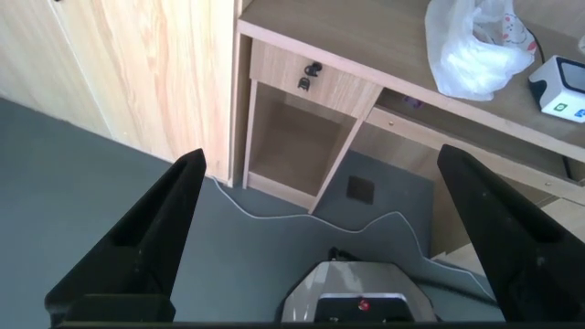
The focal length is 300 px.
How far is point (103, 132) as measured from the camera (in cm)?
109.1

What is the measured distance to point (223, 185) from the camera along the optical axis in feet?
3.84

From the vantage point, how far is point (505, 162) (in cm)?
67.8

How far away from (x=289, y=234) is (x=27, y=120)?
3.591 feet

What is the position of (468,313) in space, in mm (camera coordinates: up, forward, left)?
(-510, 1087, -650)

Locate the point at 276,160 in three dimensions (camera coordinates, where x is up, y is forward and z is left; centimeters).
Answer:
(4.6, 112.6, 5.3)

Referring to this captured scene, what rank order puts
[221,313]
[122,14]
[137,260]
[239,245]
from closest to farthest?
[137,260]
[122,14]
[221,313]
[239,245]

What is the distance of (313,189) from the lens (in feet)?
3.57

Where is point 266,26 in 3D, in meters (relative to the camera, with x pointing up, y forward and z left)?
(0.296, 0.597, 0.048)

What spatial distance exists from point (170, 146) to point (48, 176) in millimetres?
455

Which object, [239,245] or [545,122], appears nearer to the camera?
[545,122]

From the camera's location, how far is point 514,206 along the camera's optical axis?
95 mm

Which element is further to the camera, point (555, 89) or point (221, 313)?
point (221, 313)

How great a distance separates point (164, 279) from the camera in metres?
0.10

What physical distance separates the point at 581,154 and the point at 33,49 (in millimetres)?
1375

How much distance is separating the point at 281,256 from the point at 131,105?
69.5 cm

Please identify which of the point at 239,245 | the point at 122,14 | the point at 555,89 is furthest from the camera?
the point at 239,245

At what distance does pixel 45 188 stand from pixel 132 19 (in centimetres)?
72.9

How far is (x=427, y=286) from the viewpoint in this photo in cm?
111.1

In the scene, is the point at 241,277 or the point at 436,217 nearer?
the point at 241,277

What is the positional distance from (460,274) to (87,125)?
1.51 m

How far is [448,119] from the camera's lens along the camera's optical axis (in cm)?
70.1

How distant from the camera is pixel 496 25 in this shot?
0.69 m
